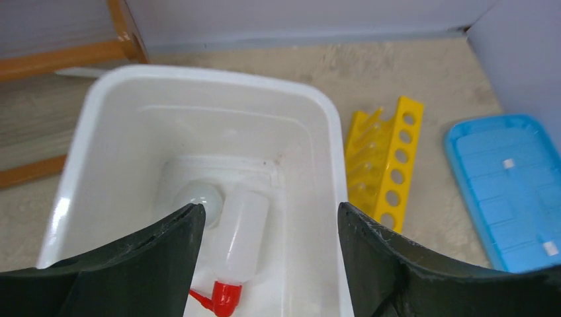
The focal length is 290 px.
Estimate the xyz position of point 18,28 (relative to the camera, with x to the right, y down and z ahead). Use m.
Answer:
(-0.344, -0.172, 0.367)

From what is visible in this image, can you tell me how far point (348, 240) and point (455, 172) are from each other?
0.46 m

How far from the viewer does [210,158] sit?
0.43 meters

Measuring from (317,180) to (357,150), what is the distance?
0.604 feet

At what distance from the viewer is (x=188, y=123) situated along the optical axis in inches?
13.56

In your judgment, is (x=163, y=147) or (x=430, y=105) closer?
(x=163, y=147)

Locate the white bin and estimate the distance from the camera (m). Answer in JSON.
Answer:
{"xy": [106, 125], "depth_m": 0.260}

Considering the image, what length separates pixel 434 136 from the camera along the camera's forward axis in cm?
52.4

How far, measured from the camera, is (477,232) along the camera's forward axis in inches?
18.66

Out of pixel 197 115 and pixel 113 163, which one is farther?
pixel 197 115

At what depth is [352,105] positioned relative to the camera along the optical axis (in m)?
0.51

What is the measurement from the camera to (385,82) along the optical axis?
0.54 meters

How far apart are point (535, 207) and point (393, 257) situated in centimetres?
60.3

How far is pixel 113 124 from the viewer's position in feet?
0.88

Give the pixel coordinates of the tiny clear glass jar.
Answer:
[196,196]

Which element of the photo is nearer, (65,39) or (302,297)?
(302,297)

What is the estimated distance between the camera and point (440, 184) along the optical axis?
492 mm

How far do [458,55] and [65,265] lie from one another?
736 millimetres

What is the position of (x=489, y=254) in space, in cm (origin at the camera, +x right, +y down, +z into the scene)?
(33.3, 15.1, 45.8)
